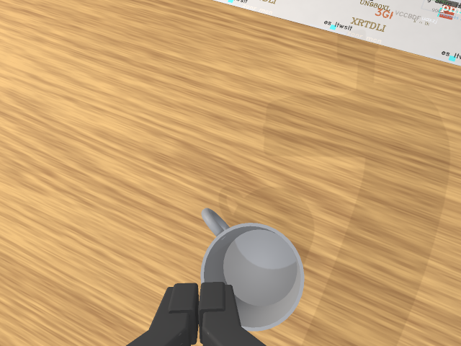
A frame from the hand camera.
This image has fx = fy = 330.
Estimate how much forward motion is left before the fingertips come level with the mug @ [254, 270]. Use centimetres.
About 24.2 centimetres.
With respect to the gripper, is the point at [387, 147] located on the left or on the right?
From what I can see, right.
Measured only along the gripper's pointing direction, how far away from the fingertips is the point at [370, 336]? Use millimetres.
About 197 millimetres.
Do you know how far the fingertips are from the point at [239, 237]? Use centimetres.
Distance is 28.0 centimetres.
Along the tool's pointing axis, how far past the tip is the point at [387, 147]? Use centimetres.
27.9 centimetres in the pointing direction.
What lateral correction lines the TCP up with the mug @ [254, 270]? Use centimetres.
I'd say 4.4 centimetres right.
